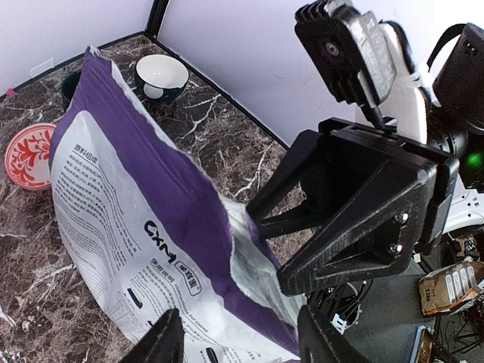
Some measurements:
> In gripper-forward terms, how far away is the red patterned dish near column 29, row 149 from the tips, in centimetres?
25.5 cm
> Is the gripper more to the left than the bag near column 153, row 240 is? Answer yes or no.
no
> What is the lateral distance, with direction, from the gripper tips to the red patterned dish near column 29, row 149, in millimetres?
left by 338 mm
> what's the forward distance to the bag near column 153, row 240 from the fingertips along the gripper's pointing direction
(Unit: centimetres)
6.2 cm
